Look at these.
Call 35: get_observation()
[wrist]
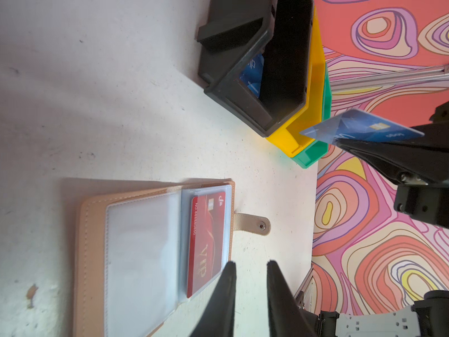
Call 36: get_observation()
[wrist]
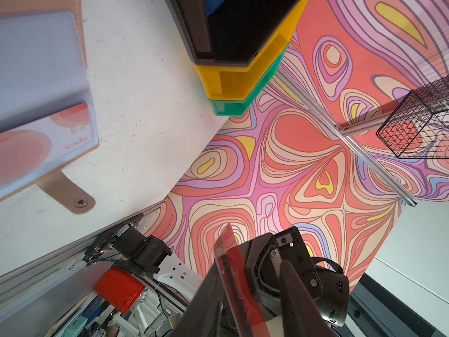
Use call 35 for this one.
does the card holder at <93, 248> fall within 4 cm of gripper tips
no
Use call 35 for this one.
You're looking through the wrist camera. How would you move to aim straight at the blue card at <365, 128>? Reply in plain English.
You'd go 8.9 cm right and 4.7 cm up.
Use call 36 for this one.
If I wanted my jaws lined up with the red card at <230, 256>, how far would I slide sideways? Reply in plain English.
Looks like 0.9 cm left.
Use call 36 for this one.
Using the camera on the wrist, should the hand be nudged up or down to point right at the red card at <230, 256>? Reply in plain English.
I'd say up.
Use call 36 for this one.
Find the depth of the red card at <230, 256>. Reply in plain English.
Looks like 8.8 cm.
